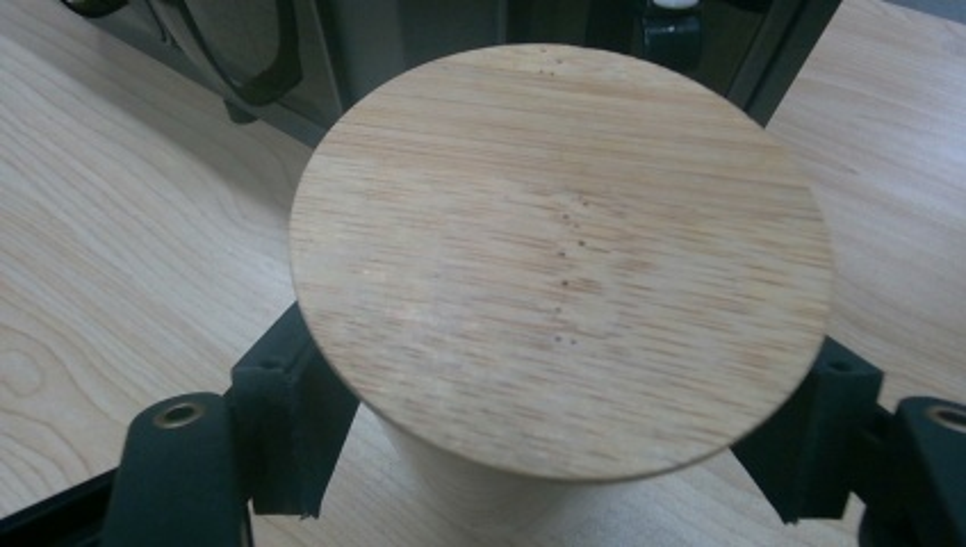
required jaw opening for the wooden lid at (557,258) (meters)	0.07
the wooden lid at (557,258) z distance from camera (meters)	0.06
